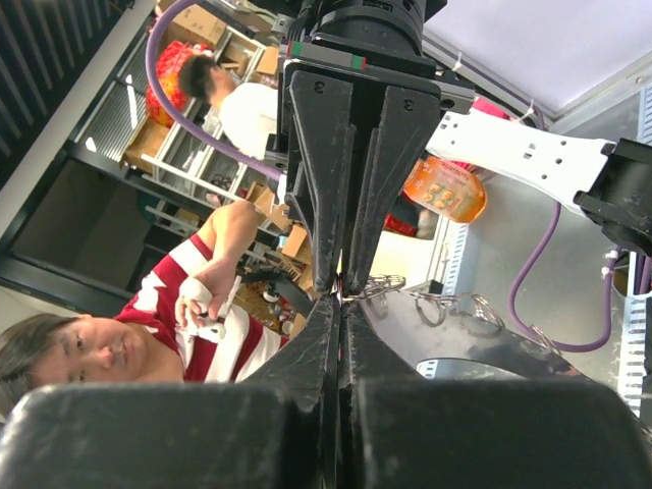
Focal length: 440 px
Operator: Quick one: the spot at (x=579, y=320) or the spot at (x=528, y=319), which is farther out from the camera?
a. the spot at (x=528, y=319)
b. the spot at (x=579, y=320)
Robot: a
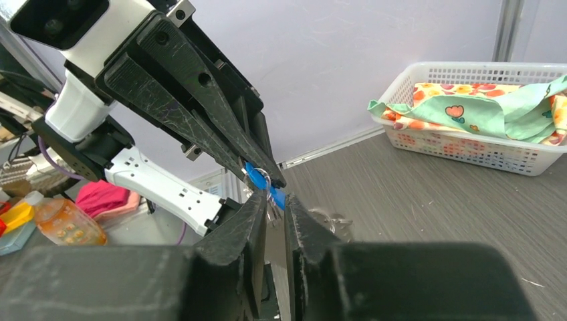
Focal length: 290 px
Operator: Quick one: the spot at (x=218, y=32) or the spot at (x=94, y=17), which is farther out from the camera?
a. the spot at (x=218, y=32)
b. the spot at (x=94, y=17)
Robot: a
